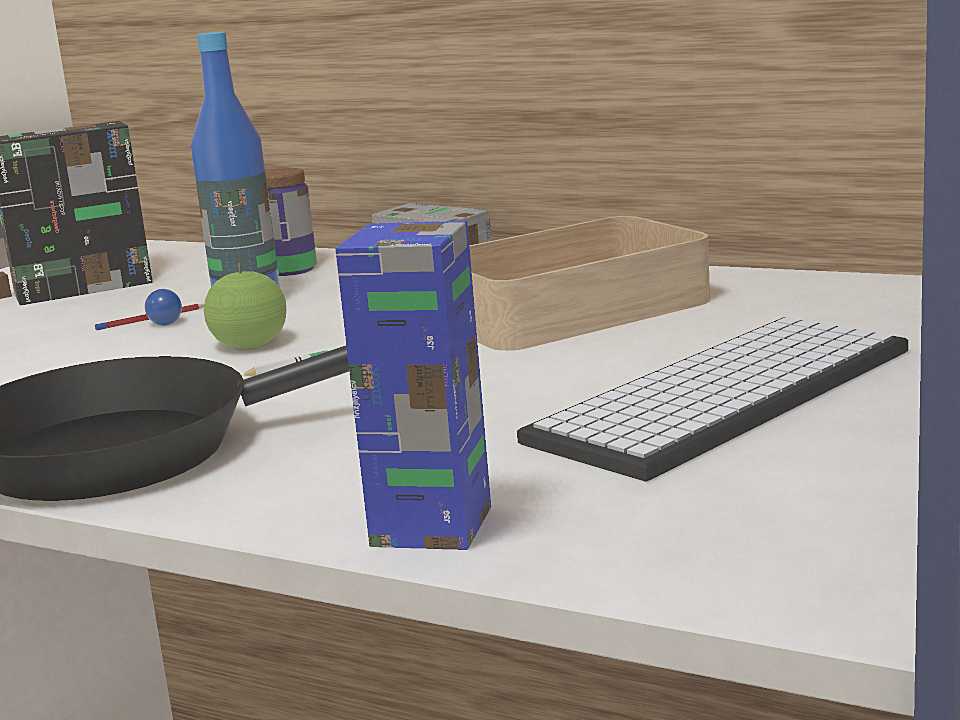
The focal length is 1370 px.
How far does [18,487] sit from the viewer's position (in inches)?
40.68

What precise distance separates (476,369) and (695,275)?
1.731ft

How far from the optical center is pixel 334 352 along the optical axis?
1.15 metres

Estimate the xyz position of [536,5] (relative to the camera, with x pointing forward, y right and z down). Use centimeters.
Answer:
(155.8, 6.4, -40.3)

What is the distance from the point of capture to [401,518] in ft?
2.96

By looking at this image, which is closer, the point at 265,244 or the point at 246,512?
the point at 246,512

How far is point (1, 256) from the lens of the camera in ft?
21.13

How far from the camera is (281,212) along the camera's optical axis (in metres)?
1.64

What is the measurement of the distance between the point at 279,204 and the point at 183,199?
0.31 m

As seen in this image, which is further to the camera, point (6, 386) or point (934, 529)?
point (6, 386)

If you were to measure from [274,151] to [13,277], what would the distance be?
37.1 cm

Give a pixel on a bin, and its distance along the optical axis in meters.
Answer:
[588, 285], 1.329 meters

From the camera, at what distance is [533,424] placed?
3.515 ft

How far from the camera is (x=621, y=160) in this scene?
5.138 feet

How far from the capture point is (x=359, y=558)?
0.90m

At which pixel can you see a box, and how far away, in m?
[71,212], 1.632 m

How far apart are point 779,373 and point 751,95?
0.45m

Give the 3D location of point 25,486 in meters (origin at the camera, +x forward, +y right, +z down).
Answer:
(1.029, -0.341, 0.095)

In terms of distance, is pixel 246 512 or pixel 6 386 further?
pixel 6 386
